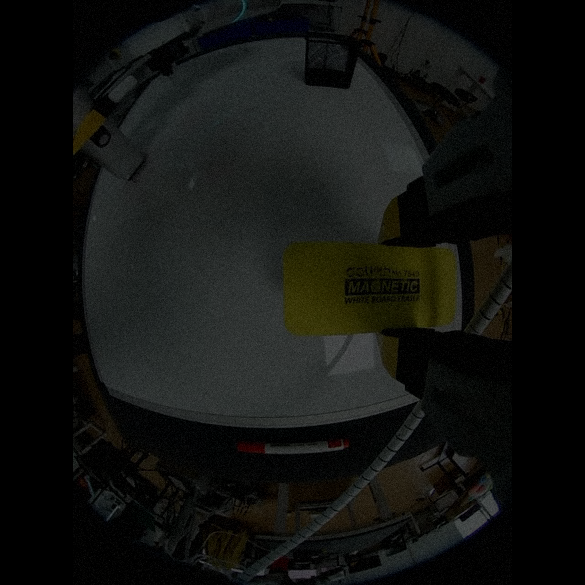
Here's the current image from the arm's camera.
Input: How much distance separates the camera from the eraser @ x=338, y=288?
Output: 9.1cm
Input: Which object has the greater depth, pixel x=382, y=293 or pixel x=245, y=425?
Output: pixel x=245, y=425
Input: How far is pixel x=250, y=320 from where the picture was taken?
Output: 17.9cm
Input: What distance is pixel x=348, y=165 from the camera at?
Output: 17.6cm
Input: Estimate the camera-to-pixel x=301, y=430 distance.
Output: 18.7cm
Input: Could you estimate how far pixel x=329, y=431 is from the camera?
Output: 18.6cm
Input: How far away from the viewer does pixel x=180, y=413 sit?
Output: 18.1cm
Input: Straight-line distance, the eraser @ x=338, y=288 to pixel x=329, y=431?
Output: 20.2cm
